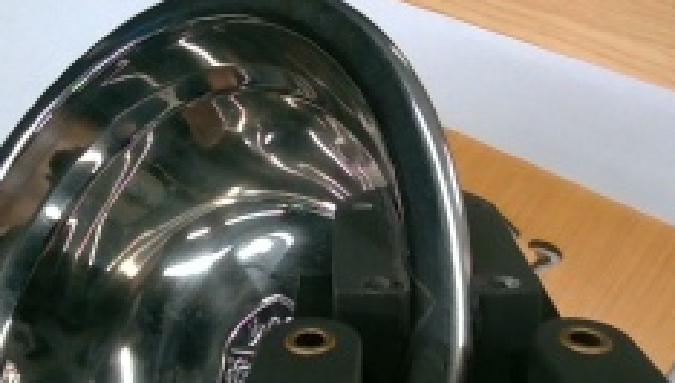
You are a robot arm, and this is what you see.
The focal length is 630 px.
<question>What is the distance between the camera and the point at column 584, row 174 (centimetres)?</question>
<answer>19.1 cm</answer>
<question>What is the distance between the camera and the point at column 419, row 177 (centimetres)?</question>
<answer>8.3 cm</answer>
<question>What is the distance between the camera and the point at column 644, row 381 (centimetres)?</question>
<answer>6.2 cm</answer>
